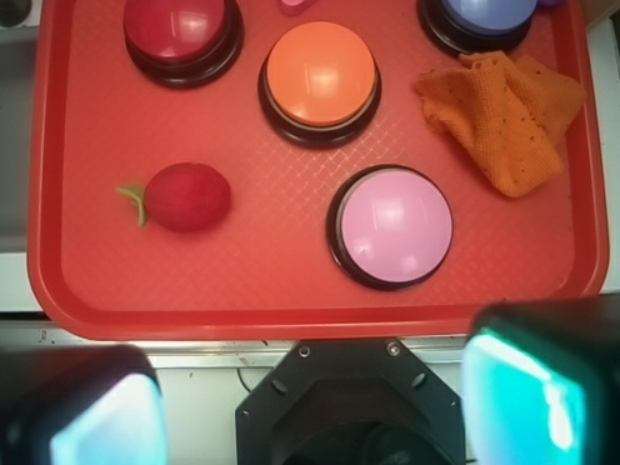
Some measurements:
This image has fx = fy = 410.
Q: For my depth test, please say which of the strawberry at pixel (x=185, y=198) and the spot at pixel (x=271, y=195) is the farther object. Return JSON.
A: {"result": "spot at pixel (x=271, y=195)"}
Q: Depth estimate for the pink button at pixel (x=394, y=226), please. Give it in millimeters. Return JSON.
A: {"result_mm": 267}
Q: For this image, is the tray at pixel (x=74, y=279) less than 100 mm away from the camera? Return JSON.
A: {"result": false}
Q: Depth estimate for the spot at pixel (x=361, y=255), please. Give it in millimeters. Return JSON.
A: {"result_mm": 270}
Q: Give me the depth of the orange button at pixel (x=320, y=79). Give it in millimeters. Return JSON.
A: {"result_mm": 268}
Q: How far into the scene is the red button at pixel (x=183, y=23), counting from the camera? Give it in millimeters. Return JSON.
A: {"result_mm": 272}
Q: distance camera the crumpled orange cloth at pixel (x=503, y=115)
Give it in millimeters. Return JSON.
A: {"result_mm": 268}
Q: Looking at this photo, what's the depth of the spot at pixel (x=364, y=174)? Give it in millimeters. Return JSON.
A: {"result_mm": 280}
